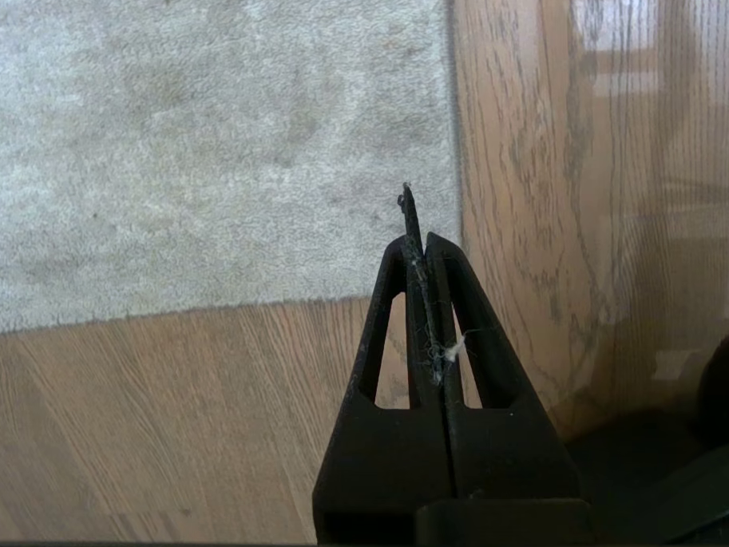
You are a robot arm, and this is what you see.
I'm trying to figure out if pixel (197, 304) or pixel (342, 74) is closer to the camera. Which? Pixel (342, 74)
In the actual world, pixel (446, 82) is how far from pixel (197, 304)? 0.311 metres
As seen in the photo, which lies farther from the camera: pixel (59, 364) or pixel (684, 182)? Pixel (59, 364)
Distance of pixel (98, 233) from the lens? 0.492 metres
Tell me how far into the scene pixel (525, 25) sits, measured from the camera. 0.404 metres
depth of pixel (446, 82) 0.417 metres
